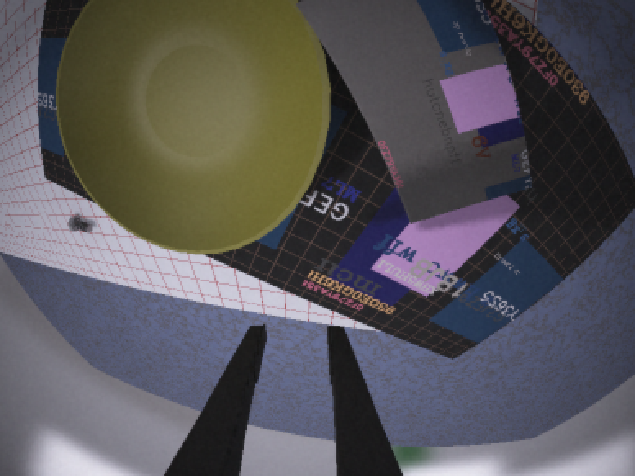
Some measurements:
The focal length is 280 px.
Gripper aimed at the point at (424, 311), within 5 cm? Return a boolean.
false

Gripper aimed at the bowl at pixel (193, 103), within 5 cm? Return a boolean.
false

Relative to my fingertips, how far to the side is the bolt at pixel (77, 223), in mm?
left by 252 mm

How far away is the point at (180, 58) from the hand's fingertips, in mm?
around 174 mm

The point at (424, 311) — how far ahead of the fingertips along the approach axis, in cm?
around 9.8 cm

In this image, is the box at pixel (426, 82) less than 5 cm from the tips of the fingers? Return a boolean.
false

